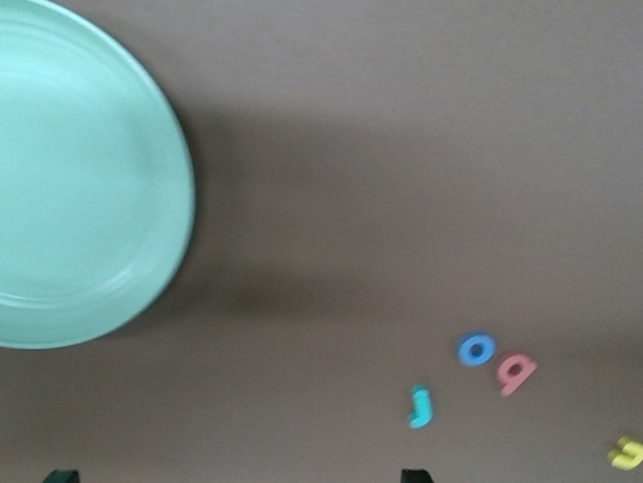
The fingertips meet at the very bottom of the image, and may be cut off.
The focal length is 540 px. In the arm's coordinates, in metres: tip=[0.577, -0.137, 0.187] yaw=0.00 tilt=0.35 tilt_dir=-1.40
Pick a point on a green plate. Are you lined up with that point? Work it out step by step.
Green plate: pixel (10, 180)
Going straight down, the gripper lands at: (238, 245)
Gap right in the picture ≈ -0.129 m
Gap up in the picture ≈ 0.049 m
Picture right, in the arm's axes = (cos(yaw), sin(yaw)) = (cos(0.00), sin(0.00)) = (1.000, 0.000)
Picture up, in the arm's axes = (-sin(yaw), cos(yaw)) = (0.000, 1.000)
Move = gap right × picture right + gap up × picture up = -0.129 × (1.000, 0.000) + 0.049 × (0.000, 1.000) = (-0.129, 0.049) m
Goal = tip + move = (0.577, -0.137) + (-0.129, 0.049) = (0.448, -0.088) m
Distance to move = √((-0.129)² + 0.049²) = 0.138 m
Lined up (within 0.02 m)? 0.138 ≥ 0.02, so no
